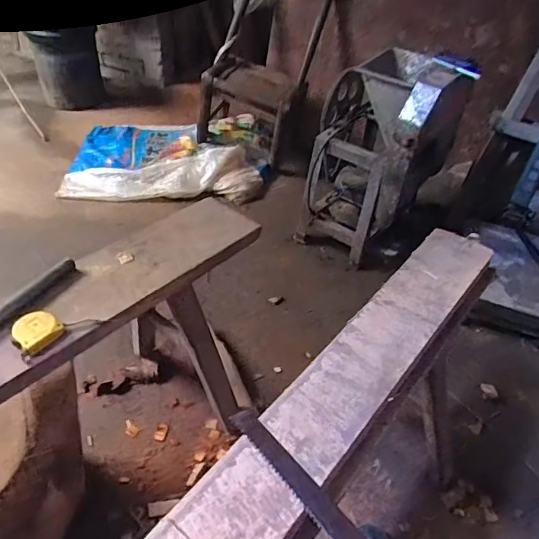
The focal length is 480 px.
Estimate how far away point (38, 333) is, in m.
0.655
